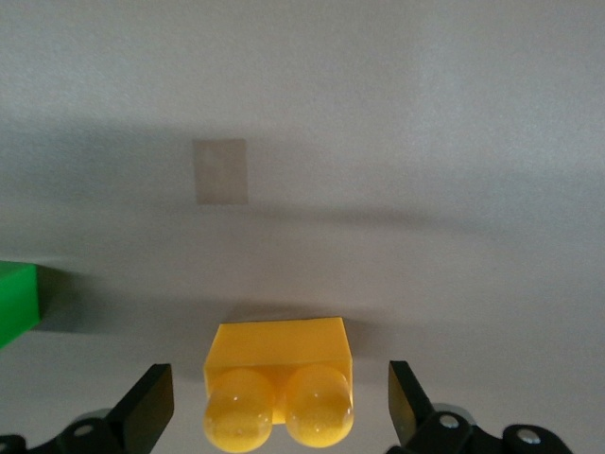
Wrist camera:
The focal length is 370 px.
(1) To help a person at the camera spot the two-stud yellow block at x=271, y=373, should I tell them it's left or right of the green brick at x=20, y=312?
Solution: Right.
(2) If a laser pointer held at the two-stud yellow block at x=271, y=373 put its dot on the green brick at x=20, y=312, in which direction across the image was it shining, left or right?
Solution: Left.
